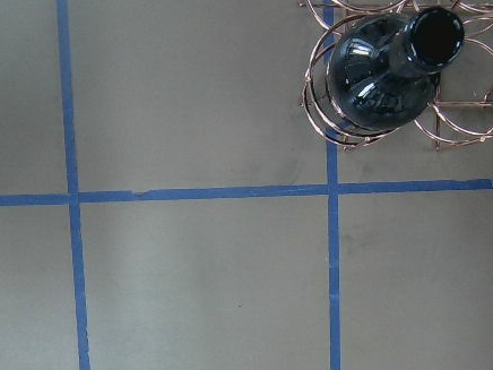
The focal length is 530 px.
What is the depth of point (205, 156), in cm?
49.4
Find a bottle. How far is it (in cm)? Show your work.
Location: (388, 60)
Edges: (389, 14), (403, 124)
Span in pixels = sqrt((403 - 389)^2 + (124 - 14)^2) = 111 px
Actual span: about 6.7 cm
Depth = focal length * actual span / span in pixels = 530 * 6.7 / 111 = 32.0 cm
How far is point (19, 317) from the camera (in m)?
0.506
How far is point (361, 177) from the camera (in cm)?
50.0
